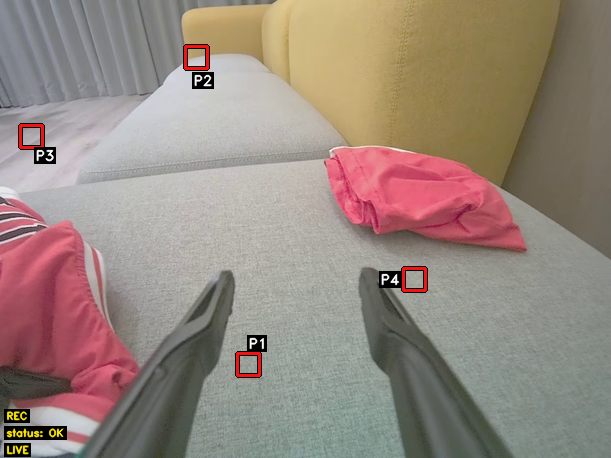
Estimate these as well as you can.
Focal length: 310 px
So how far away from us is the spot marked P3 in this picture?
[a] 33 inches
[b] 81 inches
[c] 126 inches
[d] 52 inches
[b]
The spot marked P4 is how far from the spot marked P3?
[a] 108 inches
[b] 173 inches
[a]
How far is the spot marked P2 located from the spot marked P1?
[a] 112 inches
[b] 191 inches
[a]
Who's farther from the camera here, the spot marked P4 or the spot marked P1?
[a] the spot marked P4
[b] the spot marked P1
[a]
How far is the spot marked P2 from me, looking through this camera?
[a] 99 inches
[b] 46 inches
[a]
